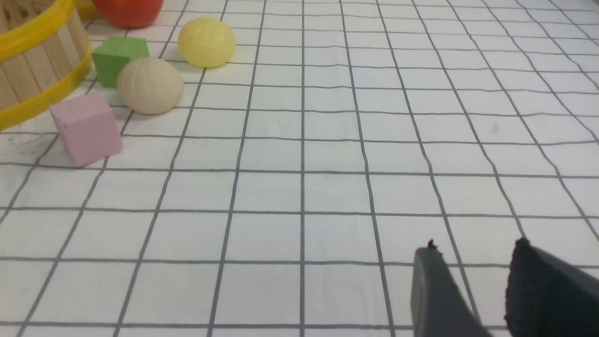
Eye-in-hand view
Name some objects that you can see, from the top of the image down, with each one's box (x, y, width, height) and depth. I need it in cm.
- yellow wooden basket: [0, 0, 92, 131]; 34.4 cm
- yellow ball: [178, 17, 58, 51]; 39.3 cm
- green cube: [92, 37, 58, 51]; 36.6 cm
- beige ball: [117, 58, 66, 57]; 33.8 cm
- pink cube: [50, 94, 73, 73]; 29.6 cm

